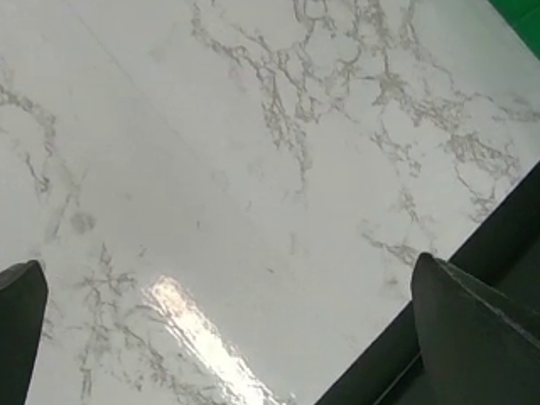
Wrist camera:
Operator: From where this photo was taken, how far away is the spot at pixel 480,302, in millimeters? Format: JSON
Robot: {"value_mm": 119}
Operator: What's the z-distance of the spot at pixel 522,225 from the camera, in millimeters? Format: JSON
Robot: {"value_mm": 488}
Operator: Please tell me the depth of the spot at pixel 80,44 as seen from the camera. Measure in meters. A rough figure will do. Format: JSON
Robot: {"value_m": 0.39}
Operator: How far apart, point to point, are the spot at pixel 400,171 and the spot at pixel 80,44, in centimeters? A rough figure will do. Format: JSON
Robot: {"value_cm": 23}
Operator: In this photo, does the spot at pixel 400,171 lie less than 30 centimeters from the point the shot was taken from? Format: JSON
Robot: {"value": false}
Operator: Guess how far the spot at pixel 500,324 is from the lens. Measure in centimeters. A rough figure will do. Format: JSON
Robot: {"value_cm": 11}
